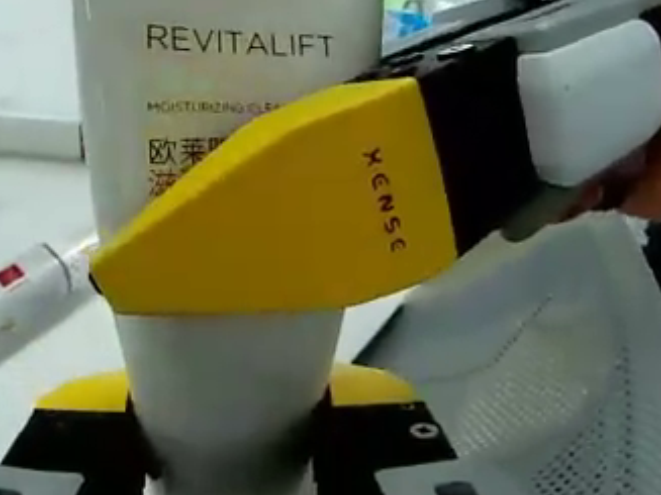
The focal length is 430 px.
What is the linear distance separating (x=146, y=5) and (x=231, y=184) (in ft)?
0.10

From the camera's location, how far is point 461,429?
252 millimetres

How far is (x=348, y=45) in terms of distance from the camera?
0.07m

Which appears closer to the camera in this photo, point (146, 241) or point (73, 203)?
point (146, 241)

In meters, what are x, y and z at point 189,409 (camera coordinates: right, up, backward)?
(-0.026, -0.033, -0.079)

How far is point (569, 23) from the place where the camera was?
5.3 centimetres

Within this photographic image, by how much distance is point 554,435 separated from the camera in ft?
0.84

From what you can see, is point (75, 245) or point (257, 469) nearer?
point (257, 469)

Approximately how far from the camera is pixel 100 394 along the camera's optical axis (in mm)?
86

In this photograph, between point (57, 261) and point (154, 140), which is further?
point (57, 261)

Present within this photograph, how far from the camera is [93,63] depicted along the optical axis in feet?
0.17

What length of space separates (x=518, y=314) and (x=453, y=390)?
0.11 meters

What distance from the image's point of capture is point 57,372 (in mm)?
184

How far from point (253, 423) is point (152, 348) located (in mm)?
27

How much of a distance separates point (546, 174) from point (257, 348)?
5.7cm

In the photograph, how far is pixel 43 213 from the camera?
9.69 inches

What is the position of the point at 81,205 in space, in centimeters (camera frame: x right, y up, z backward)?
(-17.4, 2.6, -26.5)
